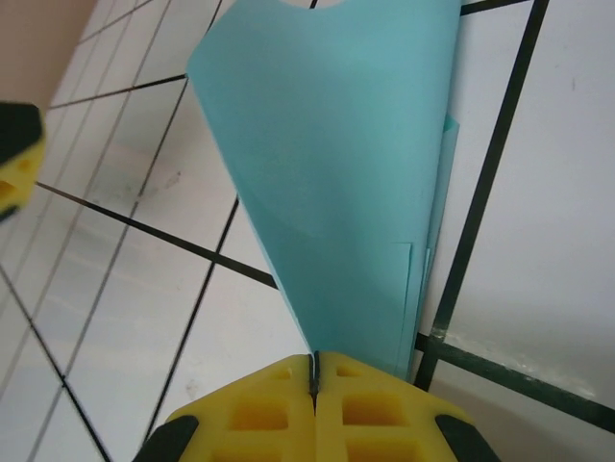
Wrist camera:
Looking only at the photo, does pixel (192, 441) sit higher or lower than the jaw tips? Lower
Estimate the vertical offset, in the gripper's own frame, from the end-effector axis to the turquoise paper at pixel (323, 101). Up: 53 mm
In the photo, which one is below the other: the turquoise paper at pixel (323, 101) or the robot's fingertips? The robot's fingertips
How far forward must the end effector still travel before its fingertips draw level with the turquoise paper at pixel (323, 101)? Roughly 85 mm
